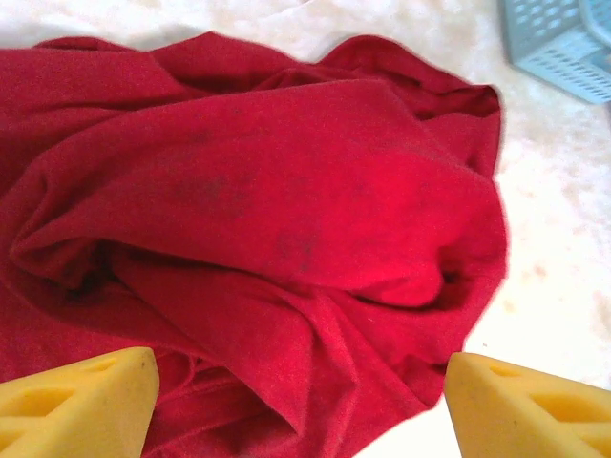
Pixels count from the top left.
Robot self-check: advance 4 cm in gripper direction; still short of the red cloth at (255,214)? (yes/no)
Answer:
Yes
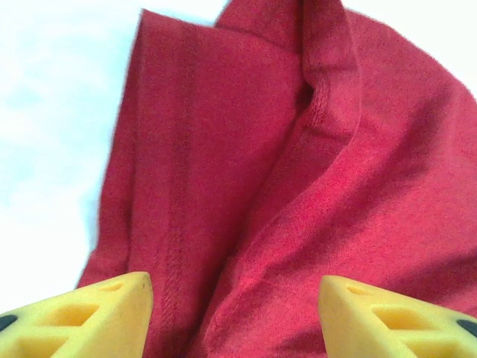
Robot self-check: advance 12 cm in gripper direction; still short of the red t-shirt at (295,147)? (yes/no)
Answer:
No
